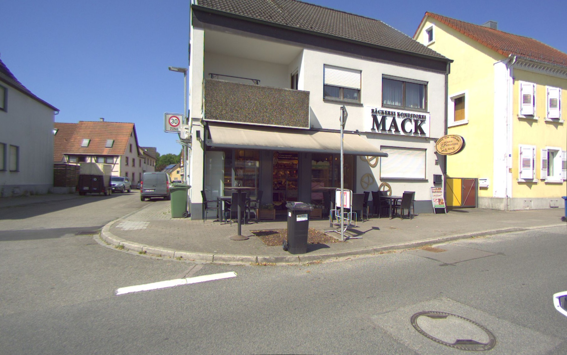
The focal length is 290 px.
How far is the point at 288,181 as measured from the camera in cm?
1500

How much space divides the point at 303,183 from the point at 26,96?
21136 mm

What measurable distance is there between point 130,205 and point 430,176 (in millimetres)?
14077

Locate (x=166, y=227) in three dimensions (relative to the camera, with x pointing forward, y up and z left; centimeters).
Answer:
(769, -121, 314)

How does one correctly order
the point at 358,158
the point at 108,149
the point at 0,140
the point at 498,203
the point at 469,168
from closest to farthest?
the point at 358,158 → the point at 498,203 → the point at 469,168 → the point at 0,140 → the point at 108,149

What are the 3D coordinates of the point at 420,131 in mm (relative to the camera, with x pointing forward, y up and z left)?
(12300, 1949, -5716)

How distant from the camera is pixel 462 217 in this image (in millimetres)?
10624

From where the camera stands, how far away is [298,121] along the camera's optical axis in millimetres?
9900

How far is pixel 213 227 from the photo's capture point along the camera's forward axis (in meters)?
7.72

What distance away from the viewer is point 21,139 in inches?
758

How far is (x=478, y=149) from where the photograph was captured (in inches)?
606

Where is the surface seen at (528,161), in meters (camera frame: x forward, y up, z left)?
(14.71, 0.85, -12.29)

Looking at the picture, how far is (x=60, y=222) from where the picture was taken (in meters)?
8.73

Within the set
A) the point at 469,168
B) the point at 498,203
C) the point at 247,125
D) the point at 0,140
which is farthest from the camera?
the point at 0,140

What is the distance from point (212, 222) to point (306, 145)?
357 cm

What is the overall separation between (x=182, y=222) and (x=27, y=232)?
11.7ft

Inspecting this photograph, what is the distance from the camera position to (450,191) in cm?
1484

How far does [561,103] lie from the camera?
52.4 ft

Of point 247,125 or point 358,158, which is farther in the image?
point 358,158

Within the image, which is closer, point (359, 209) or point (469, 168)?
point (359, 209)

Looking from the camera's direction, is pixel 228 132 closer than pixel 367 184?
Yes

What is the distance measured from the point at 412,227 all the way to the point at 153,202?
42.9ft

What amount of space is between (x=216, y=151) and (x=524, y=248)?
8772mm
